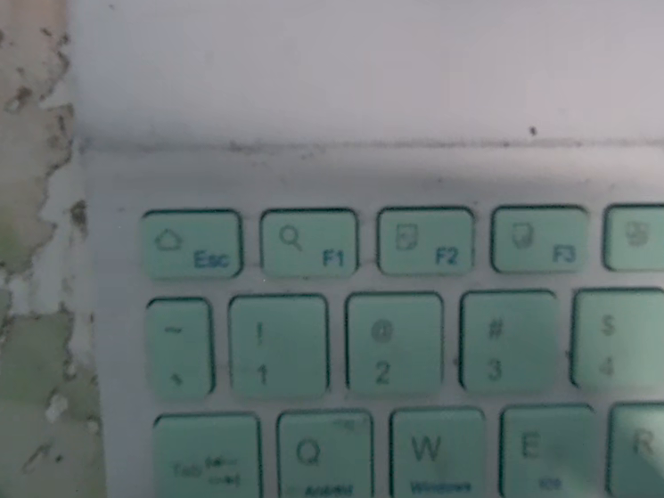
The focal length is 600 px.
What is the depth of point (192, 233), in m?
0.085
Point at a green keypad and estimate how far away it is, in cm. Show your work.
Location: (390, 322)
Edges: (347, 345), (442, 344)
Apparent span = √((442 - 347)² + (345 - 344)²) = 95 px
Real span ≈ 1.3 cm
Distance = focal length × real span / apparent span = 600 × 1.3 / 95 = 8.2 cm
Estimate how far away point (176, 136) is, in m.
0.083
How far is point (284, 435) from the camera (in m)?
0.085
